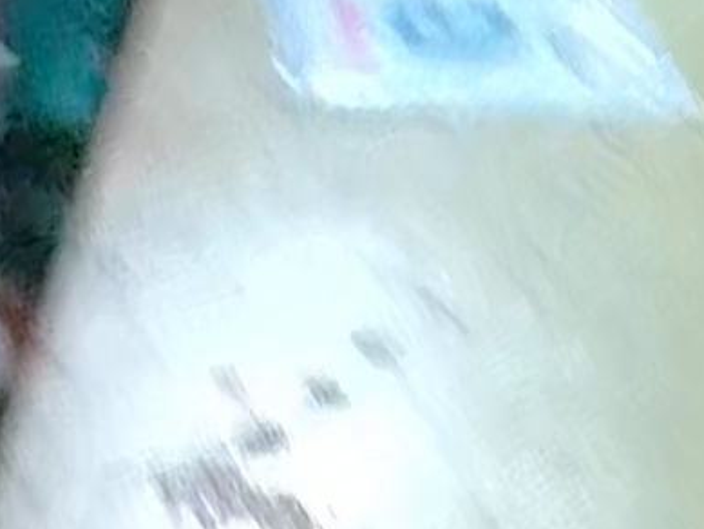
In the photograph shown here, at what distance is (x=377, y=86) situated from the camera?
2.344 ft

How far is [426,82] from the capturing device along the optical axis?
0.73 m

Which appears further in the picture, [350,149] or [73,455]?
[350,149]

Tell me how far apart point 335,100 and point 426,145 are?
5.6cm

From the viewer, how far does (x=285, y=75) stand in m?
0.69

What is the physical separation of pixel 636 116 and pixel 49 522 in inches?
16.27

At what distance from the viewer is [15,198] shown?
163.1cm

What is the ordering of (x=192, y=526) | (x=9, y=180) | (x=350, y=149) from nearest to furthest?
1. (x=192, y=526)
2. (x=350, y=149)
3. (x=9, y=180)

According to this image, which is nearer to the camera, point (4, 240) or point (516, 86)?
point (516, 86)

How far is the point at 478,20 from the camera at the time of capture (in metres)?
0.78

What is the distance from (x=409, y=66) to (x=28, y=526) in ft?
1.23

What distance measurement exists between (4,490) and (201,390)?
8.8 centimetres

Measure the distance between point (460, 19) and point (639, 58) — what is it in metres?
0.11

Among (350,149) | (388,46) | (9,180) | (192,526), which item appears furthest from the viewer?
(9,180)

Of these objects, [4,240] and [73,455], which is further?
[4,240]

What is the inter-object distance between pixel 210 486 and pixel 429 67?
0.34m

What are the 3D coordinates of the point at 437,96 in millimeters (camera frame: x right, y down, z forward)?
(49, -96, 724)

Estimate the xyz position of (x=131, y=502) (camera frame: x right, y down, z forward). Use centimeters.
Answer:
(-8.2, 8.9, 46.9)

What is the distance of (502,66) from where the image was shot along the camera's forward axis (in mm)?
748

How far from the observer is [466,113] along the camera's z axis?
2.348 ft

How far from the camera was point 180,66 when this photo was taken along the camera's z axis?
2.202 ft

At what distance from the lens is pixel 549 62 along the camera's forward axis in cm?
75.0

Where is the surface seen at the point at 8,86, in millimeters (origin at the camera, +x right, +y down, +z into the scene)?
(-394, -204, 1441)
